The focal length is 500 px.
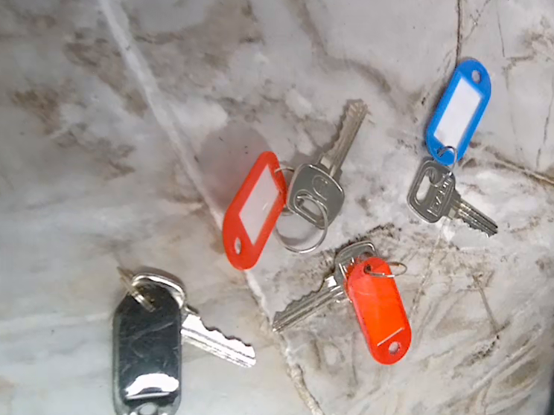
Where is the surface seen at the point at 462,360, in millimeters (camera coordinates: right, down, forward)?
(90, 70, 226)

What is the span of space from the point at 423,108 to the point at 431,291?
78mm

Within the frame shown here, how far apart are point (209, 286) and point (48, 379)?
0.057 meters

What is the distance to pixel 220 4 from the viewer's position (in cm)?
19.3

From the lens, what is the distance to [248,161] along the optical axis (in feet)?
0.647

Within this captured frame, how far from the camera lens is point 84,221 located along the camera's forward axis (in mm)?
184

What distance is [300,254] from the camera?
0.666 ft

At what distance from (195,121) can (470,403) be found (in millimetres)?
174

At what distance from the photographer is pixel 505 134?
0.228 meters

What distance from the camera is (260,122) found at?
7.79 inches

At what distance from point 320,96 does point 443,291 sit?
0.099 metres

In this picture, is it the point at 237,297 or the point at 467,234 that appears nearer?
the point at 237,297

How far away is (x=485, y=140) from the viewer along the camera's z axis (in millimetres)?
225

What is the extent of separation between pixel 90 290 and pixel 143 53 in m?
0.076

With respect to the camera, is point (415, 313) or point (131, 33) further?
point (415, 313)

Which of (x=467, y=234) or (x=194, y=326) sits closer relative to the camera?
(x=194, y=326)

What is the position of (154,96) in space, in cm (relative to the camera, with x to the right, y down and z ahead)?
(-3.9, -3.4, 18.8)

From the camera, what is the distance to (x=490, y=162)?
0.743 feet

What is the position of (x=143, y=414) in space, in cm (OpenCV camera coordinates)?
(-4.6, 7.0, 19.0)

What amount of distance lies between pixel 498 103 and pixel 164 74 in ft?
0.480

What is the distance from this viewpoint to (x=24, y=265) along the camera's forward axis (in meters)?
0.180
